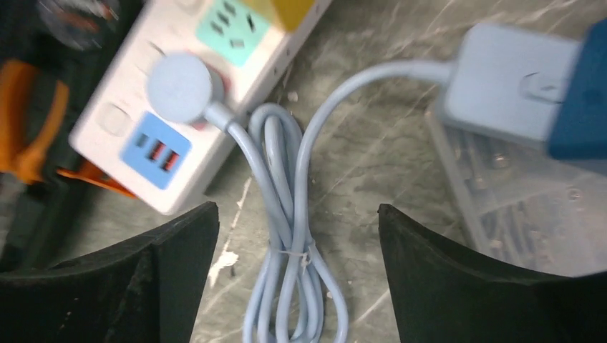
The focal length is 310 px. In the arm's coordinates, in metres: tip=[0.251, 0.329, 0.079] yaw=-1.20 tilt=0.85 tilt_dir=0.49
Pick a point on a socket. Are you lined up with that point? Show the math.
Socket: pixel (232, 28)
Where the gripper would land if lowered vertically: (306, 201)
Gap right in the image ≈ -0.038 m
Gap up in the image ≈ 0.095 m
Image right, in the arm's axes = (cos(yaw), sin(yaw)) = (cos(-1.20), sin(-1.20)) = (0.362, -0.932)
Image up, in the arm's axes = (-sin(yaw), cos(yaw)) = (0.932, 0.362)
Move = gap right × image right + gap up × image up = -0.038 × (0.362, -0.932) + 0.095 × (0.932, 0.362) = (0.075, 0.070) m
Goal = tip + move = (0.251, 0.329) + (0.075, 0.070) = (0.326, 0.399) m
Length of the move = √(0.075² + 0.070²) = 0.103 m
Lined up (within 0.02 m)? 0.103 ≥ 0.02, so no
